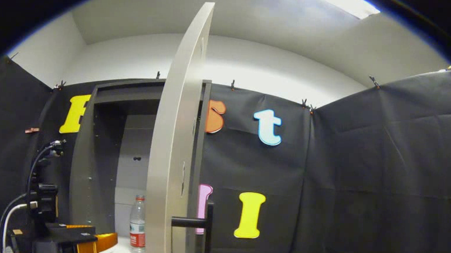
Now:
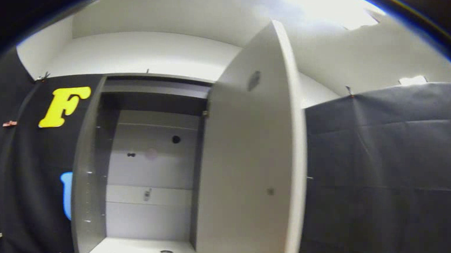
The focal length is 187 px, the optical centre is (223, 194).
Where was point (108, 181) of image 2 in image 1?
[117, 184]
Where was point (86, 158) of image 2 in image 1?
[85, 164]
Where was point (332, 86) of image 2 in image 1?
[360, 78]
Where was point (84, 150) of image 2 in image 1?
[82, 157]
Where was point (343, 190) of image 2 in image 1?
[370, 196]
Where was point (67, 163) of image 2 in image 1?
hidden
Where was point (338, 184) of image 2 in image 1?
[364, 189]
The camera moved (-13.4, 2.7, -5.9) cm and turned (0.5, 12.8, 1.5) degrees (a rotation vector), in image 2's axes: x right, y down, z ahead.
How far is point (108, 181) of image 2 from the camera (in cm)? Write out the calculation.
Match in image 1: (117, 184)
Lens distortion: too large to triangulate
Depth by eye ≈ 62.8 cm
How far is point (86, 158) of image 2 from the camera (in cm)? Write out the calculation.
Match in image 1: (85, 164)
Lens distortion: too large to triangulate
Depth by eye ≈ 40.2 cm
